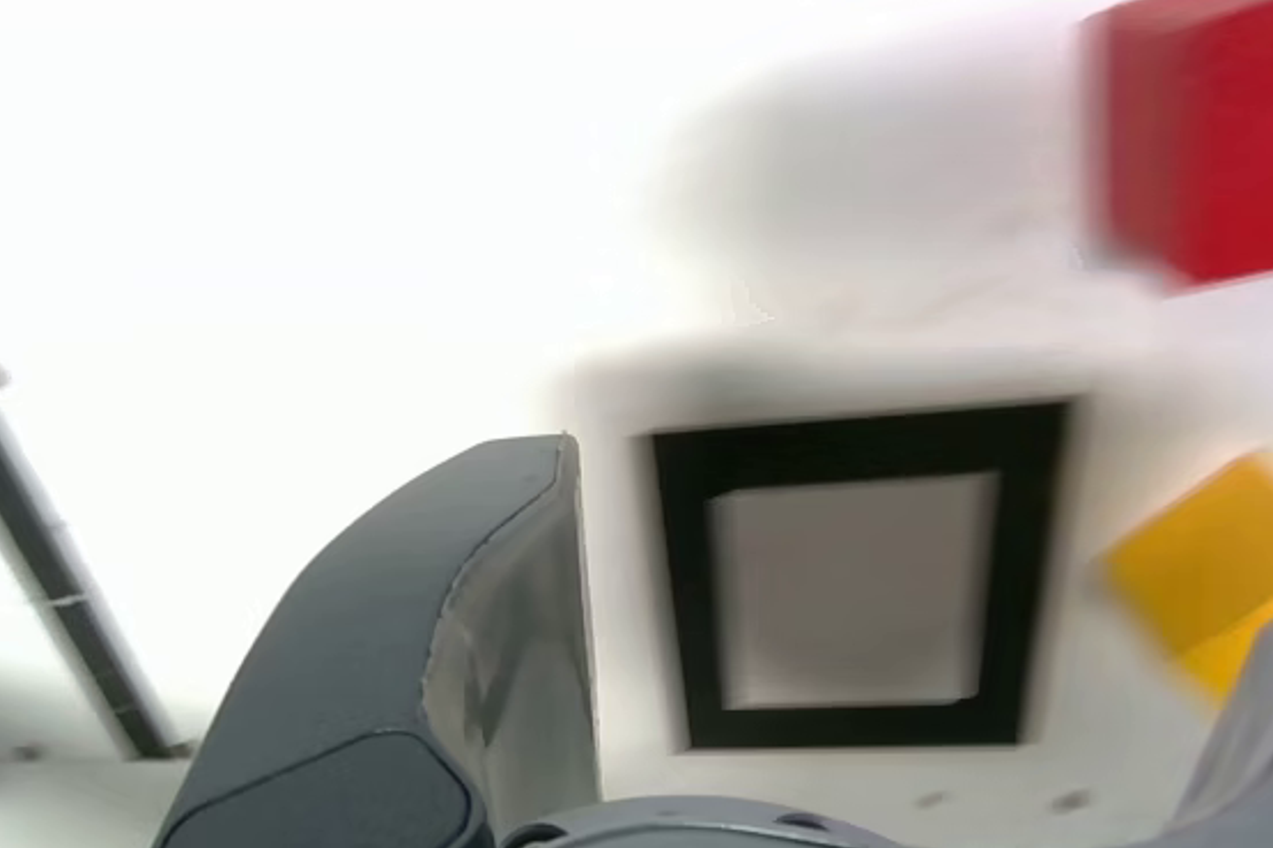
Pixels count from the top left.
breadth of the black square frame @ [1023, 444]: 3.6 in
